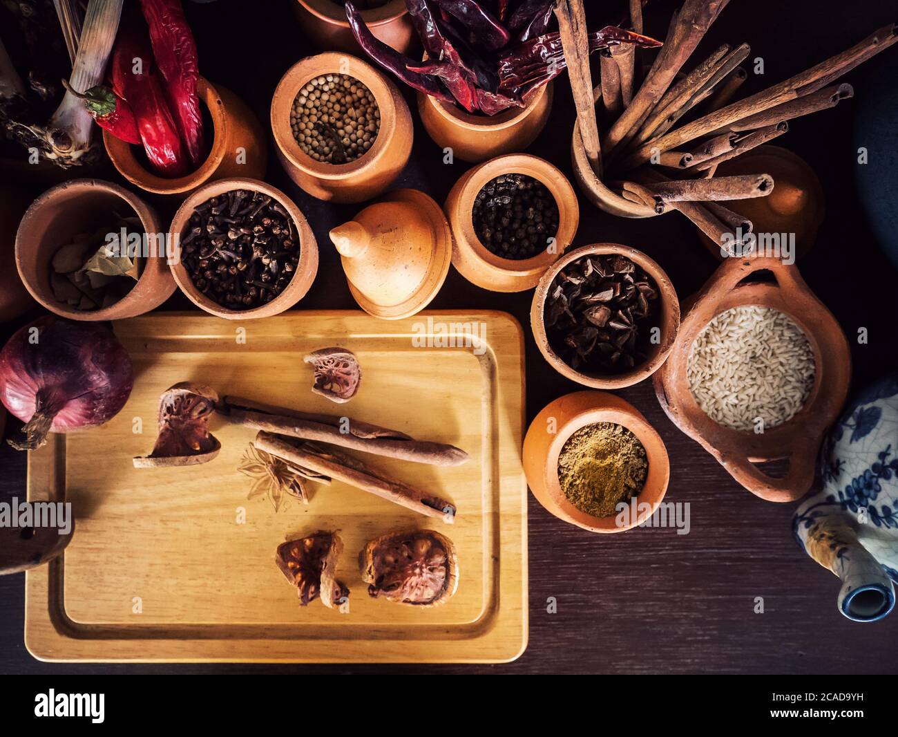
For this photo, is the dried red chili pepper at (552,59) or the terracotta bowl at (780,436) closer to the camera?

dried red chili pepper

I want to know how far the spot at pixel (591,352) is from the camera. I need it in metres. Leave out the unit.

0.410

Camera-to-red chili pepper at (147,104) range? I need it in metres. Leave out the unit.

0.395

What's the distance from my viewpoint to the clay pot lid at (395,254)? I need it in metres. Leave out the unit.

0.395

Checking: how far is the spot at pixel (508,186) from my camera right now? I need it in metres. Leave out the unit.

0.416

